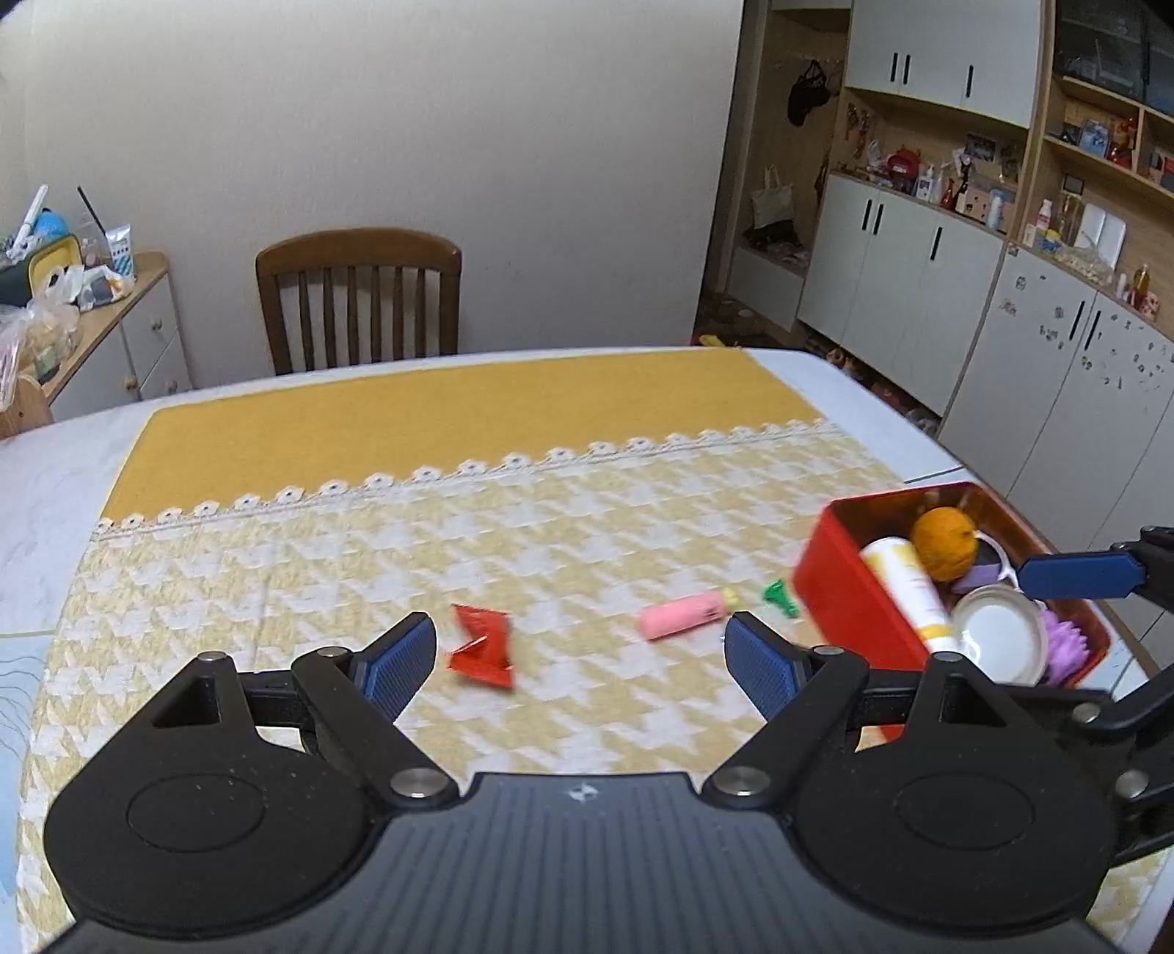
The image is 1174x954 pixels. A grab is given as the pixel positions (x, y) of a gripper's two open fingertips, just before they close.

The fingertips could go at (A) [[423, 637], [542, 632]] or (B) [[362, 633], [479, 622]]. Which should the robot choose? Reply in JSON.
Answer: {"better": "A", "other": "finger_hits_object"}

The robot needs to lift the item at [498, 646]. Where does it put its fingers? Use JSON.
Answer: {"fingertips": [[440, 649], [528, 648]]}

